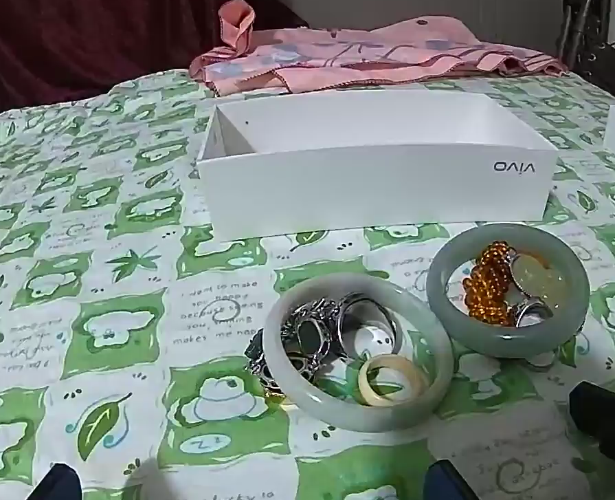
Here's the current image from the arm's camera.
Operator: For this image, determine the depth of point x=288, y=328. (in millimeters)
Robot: 147
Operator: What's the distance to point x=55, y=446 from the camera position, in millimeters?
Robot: 122
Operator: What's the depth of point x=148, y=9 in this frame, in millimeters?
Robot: 512
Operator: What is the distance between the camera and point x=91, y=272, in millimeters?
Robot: 202
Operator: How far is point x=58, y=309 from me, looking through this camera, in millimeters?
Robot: 180
